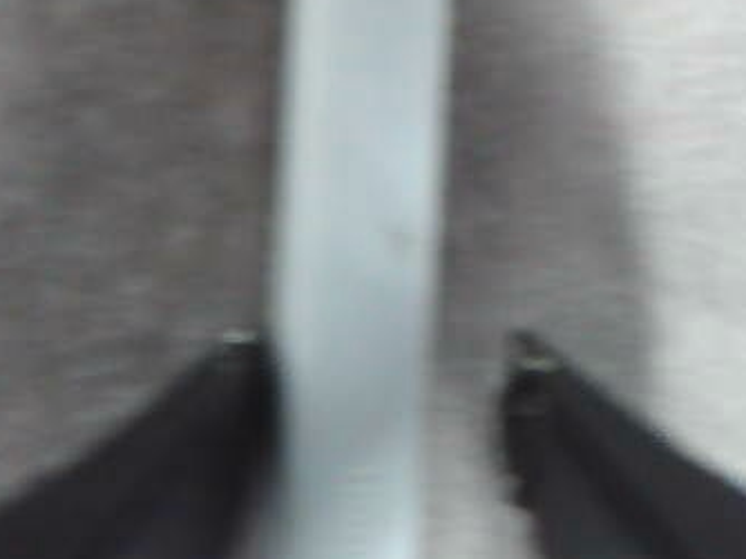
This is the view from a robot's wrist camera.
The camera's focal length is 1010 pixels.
Along the hand's up/down axis, how far is the point at pixel column 367, row 184 from the gripper's pointing line? 28 mm up.
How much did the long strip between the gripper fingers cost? Can't tell from the photo
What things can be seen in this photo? Two dark gripper fingers, a pale upright bar or strip between them, and a blurry grey and whitish background.
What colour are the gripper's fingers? Black
If I'm looking through this camera, how far away is the point at pixel column 367, row 184? Roughly 117 mm.
how far is the point at pixel column 367, row 184 off the gripper centerline, left or right? 2 mm left.
